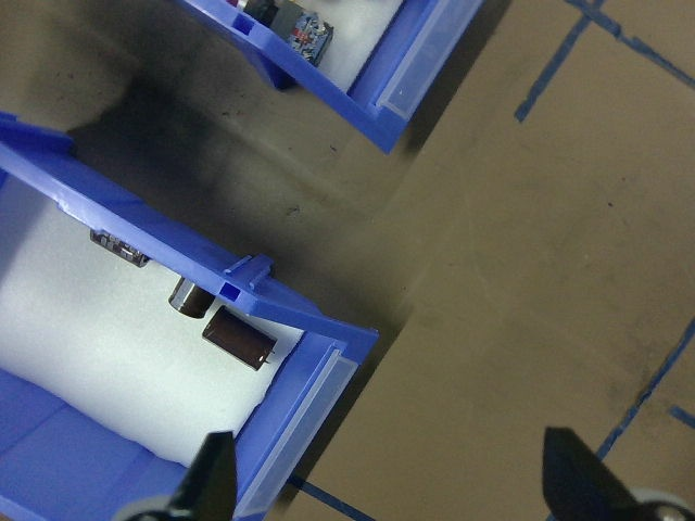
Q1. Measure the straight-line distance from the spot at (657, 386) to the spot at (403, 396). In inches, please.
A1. Around 9.1 inches.

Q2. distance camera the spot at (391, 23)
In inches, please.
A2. About 14.6 inches from the camera.

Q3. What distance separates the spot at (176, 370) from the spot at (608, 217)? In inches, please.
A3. Best guess: 15.2 inches.

